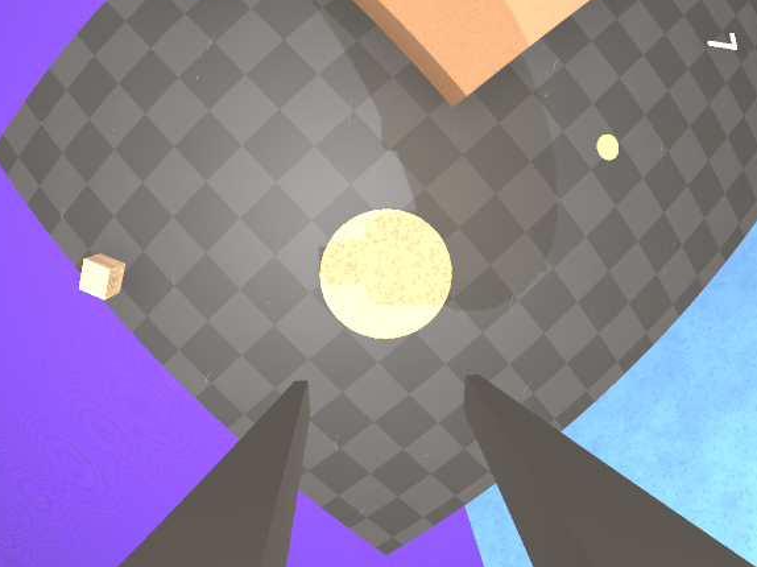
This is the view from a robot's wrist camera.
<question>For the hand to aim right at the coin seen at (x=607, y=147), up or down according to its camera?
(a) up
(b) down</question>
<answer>(a) up</answer>
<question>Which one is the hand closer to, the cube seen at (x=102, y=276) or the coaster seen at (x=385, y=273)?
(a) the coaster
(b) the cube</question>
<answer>(a) the coaster</answer>
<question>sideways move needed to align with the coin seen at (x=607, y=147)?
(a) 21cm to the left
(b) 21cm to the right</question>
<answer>(b) 21cm to the right</answer>
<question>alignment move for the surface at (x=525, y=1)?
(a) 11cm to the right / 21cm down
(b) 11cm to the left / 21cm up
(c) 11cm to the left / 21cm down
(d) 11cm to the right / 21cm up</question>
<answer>(d) 11cm to the right / 21cm up</answer>
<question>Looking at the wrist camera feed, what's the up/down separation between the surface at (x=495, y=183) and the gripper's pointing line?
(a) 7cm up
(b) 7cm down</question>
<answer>(a) 7cm up</answer>
